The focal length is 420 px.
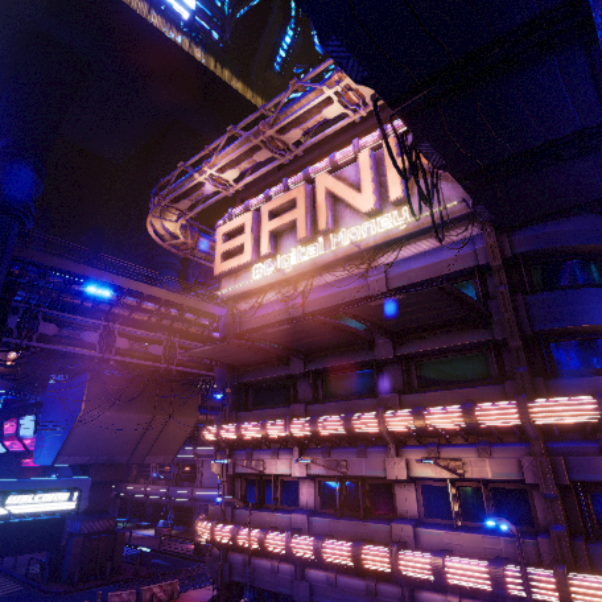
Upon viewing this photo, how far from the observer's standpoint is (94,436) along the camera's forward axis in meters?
31.4

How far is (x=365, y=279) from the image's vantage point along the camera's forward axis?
19850 mm

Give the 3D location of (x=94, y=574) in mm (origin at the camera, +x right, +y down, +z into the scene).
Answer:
(-14706, 19254, 30804)

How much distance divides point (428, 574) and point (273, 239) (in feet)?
53.3

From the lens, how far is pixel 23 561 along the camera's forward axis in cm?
3580

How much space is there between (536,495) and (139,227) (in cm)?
7554

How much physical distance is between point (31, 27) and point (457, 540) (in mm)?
81041

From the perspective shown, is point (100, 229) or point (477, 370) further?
point (100, 229)

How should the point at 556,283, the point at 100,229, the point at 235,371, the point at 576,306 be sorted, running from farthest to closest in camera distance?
the point at 100,229, the point at 235,371, the point at 556,283, the point at 576,306

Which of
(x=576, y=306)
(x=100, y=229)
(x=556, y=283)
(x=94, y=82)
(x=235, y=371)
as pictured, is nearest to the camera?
(x=576, y=306)

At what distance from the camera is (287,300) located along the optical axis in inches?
890

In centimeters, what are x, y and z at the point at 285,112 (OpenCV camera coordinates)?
(-82, -989, 2139)

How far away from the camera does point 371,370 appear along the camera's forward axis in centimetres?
1990

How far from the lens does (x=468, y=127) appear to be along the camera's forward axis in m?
11.0

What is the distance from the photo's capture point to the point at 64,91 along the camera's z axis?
65.4 meters

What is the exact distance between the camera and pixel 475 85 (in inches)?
370

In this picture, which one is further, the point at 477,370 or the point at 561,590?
the point at 477,370

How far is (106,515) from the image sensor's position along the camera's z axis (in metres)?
32.9

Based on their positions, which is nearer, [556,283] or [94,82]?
[556,283]

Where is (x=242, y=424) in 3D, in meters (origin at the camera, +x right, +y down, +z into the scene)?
(-3.10, 6.31, 22.33)

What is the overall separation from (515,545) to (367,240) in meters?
12.4

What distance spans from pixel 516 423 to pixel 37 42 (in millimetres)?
79571

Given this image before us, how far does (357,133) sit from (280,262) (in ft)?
31.2
